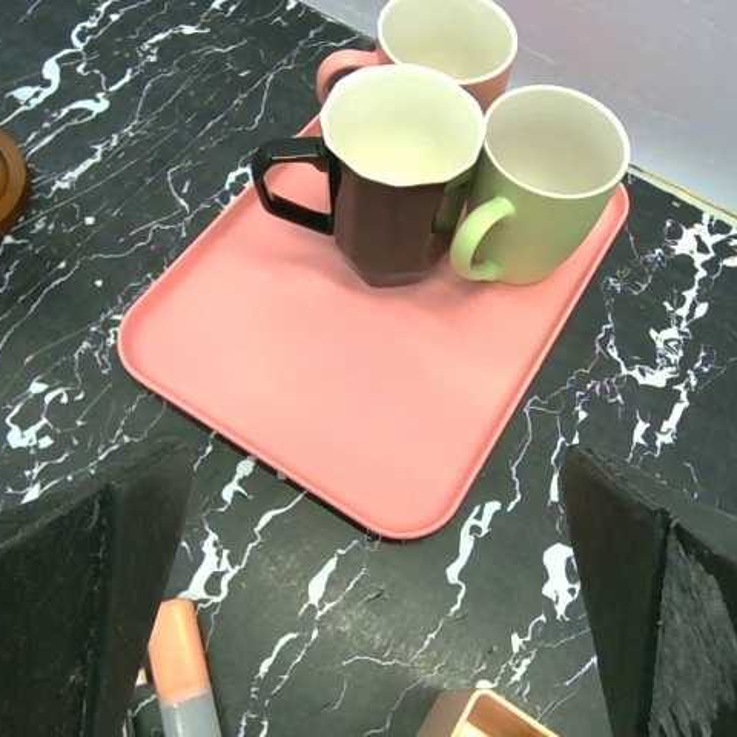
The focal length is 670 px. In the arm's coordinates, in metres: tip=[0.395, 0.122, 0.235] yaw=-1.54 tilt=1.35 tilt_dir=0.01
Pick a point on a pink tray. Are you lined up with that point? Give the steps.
Pink tray: at (360, 380)
Going straight down, the gripper lands at: (351, 606)
Error right in the picture ≈ 0.001 m
Error up in the picture ≈ 0.127 m
Picture right, in the arm's axes = (cos(yaw), sin(yaw)) = (cos(-1.54), sin(-1.54)) = (0.031, -1.000)
Picture up, in the arm's axes = (-sin(yaw), cos(yaw)) = (1.000, 0.031)
Move = error right · picture right + error up · picture up = 0.001 · (0.031, -1.000) + 0.127 · (1.000, 0.031) = (0.127, 0.003) m
Target = tip + move = (0.395, 0.122) + (0.127, 0.003) = (0.522, 0.125) m
Length of the move = √(0.127² + 0.003²) = 0.127 m
Lined up (within 0.02 m)? 0.127 ≥ 0.02, so no
